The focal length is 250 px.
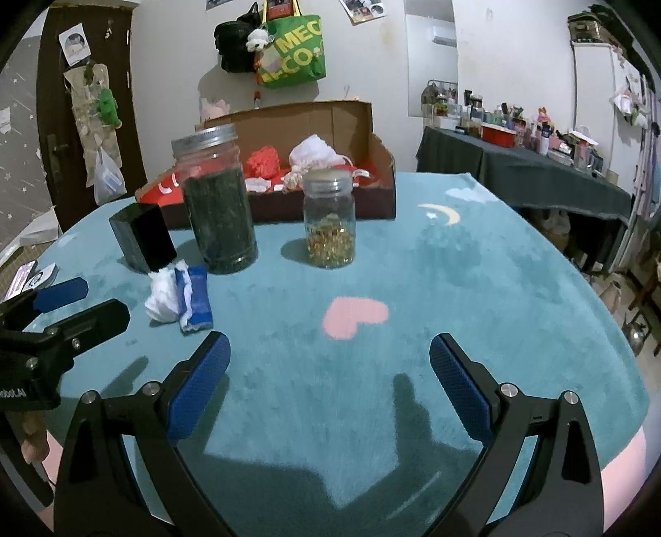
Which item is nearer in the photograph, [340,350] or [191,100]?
[340,350]

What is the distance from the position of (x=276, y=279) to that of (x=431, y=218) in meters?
0.200

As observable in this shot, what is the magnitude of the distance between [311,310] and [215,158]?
133 mm

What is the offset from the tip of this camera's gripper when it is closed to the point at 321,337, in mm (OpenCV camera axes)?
(-5, 10, 27)

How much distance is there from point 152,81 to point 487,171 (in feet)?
6.151

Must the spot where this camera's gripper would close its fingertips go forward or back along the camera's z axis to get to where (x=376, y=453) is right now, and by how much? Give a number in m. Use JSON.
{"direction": "back", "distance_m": 0.036}

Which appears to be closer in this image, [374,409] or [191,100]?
[374,409]

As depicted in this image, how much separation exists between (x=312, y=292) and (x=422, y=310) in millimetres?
82

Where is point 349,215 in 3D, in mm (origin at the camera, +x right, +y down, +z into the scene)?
(17, -38, 201)

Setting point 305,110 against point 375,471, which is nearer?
point 375,471

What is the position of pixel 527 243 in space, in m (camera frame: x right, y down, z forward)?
(0.233, -0.023, 0.232)

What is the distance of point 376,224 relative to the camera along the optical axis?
281mm

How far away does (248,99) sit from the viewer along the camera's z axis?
1.142 meters

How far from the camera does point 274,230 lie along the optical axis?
28.2cm

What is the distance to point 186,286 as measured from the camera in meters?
0.177

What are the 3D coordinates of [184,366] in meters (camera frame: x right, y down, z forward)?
(-0.053, 0.038, 0.078)

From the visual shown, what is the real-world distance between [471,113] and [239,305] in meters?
1.291

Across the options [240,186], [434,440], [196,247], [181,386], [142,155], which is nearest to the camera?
[181,386]

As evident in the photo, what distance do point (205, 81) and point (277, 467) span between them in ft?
5.393

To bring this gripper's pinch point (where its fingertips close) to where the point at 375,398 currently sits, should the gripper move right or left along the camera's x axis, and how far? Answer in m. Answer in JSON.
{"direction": "right", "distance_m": 0.023}

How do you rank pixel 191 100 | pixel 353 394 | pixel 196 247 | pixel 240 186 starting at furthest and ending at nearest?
pixel 191 100, pixel 196 247, pixel 240 186, pixel 353 394

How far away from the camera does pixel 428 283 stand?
192mm

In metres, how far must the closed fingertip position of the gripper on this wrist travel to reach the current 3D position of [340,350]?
0.025

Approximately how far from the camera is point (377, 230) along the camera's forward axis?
0.269 m

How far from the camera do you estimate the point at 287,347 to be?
0.495ft

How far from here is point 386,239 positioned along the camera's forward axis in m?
0.253

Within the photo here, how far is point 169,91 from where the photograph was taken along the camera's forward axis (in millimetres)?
1072
